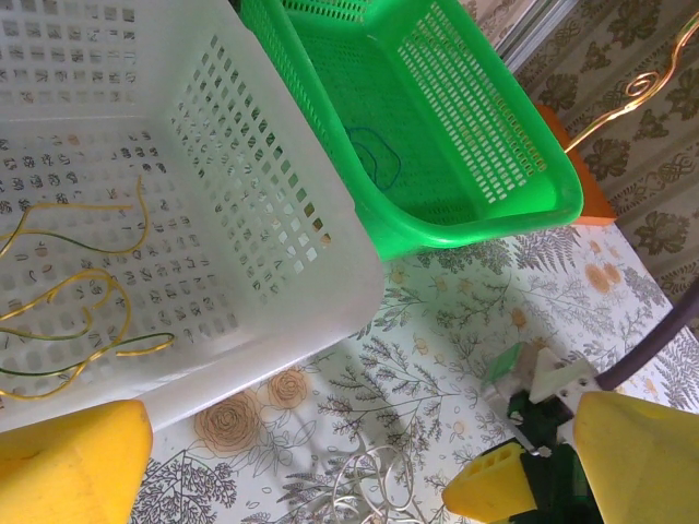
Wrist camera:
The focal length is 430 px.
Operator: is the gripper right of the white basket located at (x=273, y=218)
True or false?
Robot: true
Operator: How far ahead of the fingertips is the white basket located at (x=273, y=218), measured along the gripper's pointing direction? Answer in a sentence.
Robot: The forward distance from the fingertips along the gripper's pointing direction to the white basket located at (x=273, y=218) is 17.5 cm.
